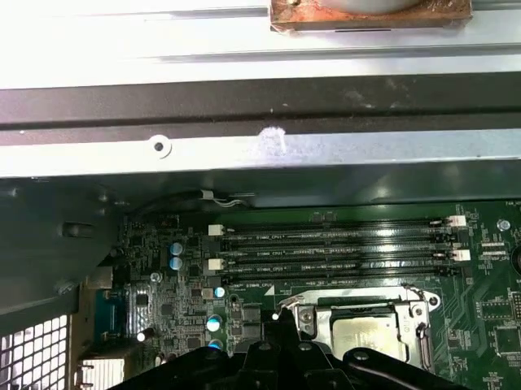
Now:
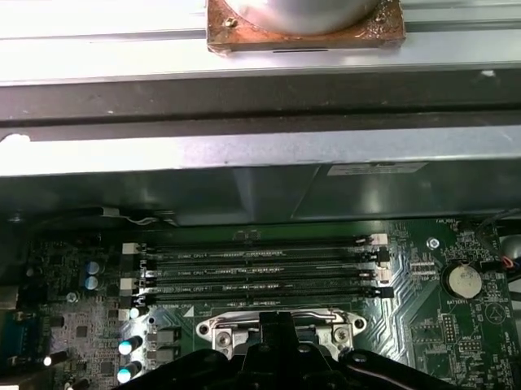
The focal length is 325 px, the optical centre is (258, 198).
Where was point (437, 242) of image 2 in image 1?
[508, 224]
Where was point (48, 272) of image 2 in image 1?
[129, 253]
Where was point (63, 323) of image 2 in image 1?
[148, 301]
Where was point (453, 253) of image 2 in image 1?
out of view
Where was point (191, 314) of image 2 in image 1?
[272, 293]
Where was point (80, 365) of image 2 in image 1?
[168, 340]
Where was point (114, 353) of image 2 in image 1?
[199, 330]
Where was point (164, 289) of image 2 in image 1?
[245, 269]
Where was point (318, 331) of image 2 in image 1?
[397, 307]
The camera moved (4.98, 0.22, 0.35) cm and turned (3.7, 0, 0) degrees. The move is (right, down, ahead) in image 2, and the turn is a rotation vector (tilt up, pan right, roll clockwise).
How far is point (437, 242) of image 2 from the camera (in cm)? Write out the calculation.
In image 1: (508, 224)
Lens distortion: small
Corrected for the turn = (508, 224) rotated by (-3.7, 0, 0) degrees = (510, 245)
Shift in x = 510 - 437 = 73 px
Pixels from centre = 510 - 258 = 252 px
Depth = (focal length × move right - pixels from centre × move ahead) / shift = (325 × 4.98 - 252 × 0.35) / 73 = (1618.5 - 88.2) / 73 = 1530.3 / 73 = 21.0 cm
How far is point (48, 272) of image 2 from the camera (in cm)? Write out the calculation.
In image 1: (129, 253)
Lens distortion: small
Corrected for the turn = (129, 253) rotated by (-3.7, 0, 0) degrees = (127, 275)
Shift in x = 127 - 48 = 79 px
Pixels from centre = 127 - 258 = -131 px
Depth = (focal length × move right - pixels from centre × move ahead) / shift = (325 × 4.98 - (-131) × 0.35) / 79 = (1618.5 - (-45.85)) / 79 = 1664.35 / 79 = 21.1 cm
